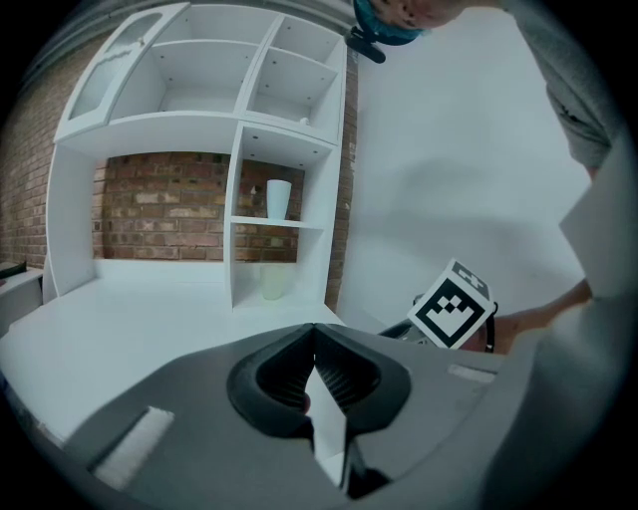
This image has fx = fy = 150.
Compared with point (x=330, y=279), is point (x=426, y=328) farther from the camera? Answer yes or no.
no
Is point (x=281, y=252) more remote from the camera than point (x=330, y=173)? Answer yes or no.
yes
which one is more distant point (x=330, y=145) or point (x=186, y=191)
point (x=186, y=191)
What is the direct line distance between point (x=281, y=252) and point (x=330, y=279) in cm?
35.6
